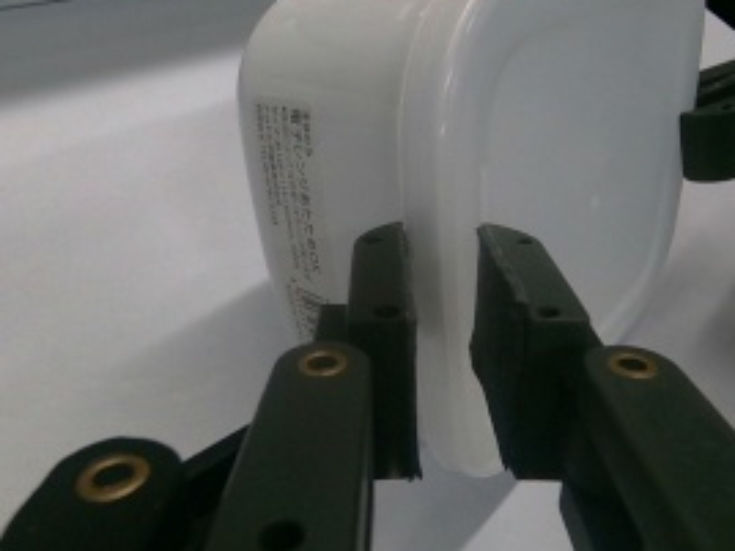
* **camera range to the surface at (654, 261):** 190 mm.
* **camera range to the surface at (596, 481):** 70 mm.
* **camera range to the surface at (152, 319):** 175 mm.
* **camera range to the surface at (72, 429):** 151 mm.
* **camera range to the surface at (418, 100):** 103 mm.
* **camera range to the surface at (643, 135):** 171 mm.
